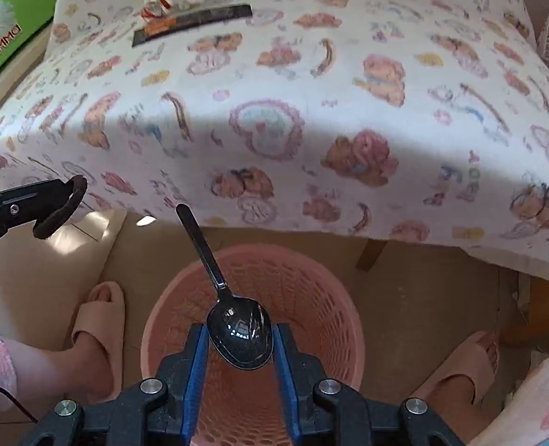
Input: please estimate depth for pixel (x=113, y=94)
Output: 15.5cm.
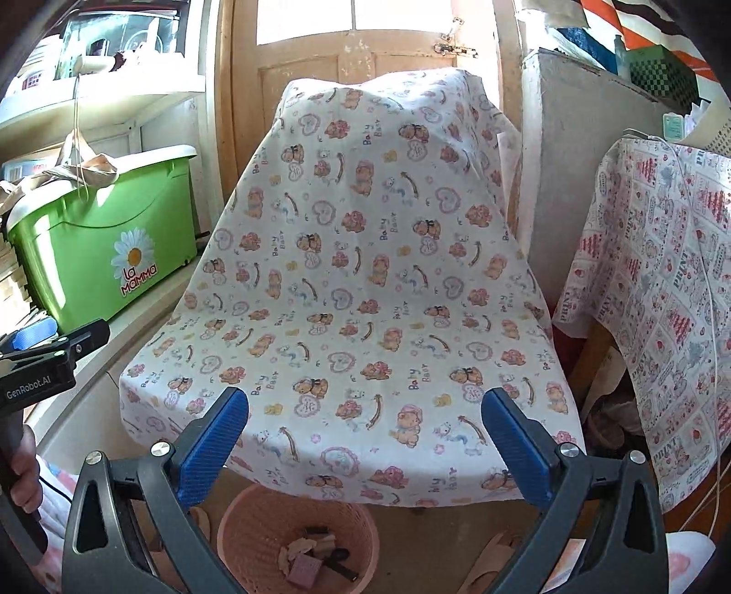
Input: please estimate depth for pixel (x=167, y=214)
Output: 45.7cm.
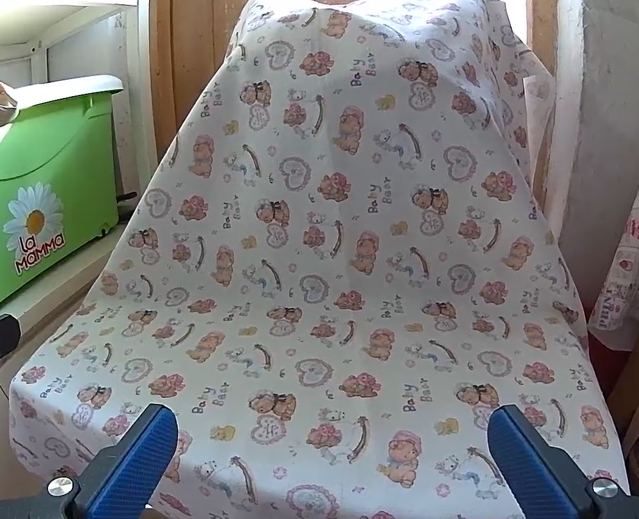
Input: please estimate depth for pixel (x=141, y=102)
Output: 55.6cm.
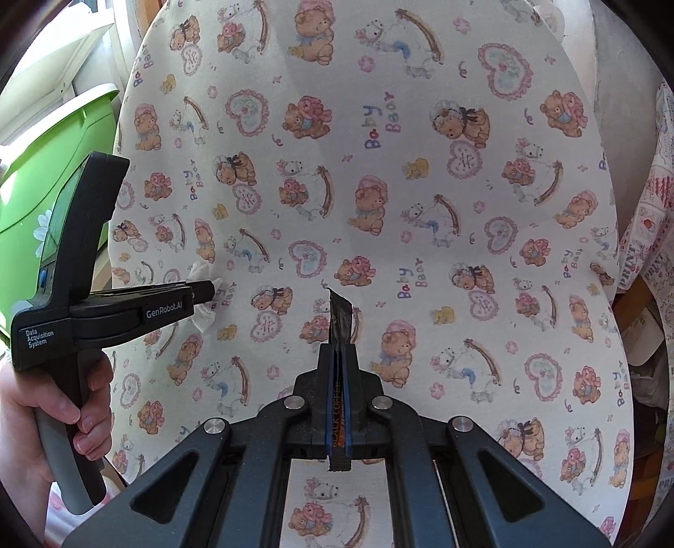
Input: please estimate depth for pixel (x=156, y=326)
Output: 10.9cm.
